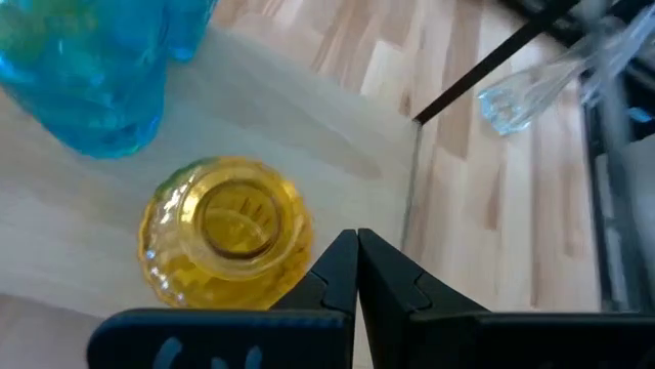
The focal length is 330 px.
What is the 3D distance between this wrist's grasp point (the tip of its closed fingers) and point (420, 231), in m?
0.198

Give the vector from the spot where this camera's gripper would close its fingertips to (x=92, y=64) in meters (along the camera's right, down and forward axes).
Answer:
(-0.095, -0.063, 0.007)

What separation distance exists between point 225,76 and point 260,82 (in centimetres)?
2.3

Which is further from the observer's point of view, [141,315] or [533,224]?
[533,224]

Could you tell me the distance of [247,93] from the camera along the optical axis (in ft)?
0.736

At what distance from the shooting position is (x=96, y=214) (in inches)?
6.61

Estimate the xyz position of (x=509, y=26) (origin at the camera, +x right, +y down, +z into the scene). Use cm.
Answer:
(26.3, -23.6, 48.1)

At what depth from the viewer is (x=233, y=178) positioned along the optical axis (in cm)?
10.5

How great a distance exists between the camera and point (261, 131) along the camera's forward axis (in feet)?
0.717

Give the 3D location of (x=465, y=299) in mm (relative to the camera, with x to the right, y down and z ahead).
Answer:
(26, 21, 63)

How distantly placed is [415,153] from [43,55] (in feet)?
0.735

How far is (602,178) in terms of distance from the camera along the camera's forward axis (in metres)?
0.428

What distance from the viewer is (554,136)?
0.421 metres

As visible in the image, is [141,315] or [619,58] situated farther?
[619,58]

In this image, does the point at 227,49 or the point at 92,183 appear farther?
the point at 227,49

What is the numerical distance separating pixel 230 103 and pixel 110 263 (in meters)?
0.117

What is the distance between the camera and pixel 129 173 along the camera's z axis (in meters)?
0.180

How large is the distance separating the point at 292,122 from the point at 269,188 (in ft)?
0.428

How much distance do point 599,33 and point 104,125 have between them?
391 mm

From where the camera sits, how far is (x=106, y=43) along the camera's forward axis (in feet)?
0.379

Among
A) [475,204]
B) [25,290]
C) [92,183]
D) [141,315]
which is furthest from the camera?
[475,204]

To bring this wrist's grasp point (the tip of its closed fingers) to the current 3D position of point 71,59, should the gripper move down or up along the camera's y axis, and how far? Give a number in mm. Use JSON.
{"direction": "up", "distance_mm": 63}

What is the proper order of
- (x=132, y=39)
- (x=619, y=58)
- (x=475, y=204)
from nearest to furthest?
1. (x=132, y=39)
2. (x=475, y=204)
3. (x=619, y=58)

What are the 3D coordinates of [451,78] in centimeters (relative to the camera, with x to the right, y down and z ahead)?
(14.3, -12.7, 38.7)

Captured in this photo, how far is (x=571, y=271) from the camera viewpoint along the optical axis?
0.345m

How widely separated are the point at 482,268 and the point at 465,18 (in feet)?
1.098

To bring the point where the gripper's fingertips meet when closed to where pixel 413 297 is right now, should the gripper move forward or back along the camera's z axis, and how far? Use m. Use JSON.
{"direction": "back", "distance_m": 0.047}
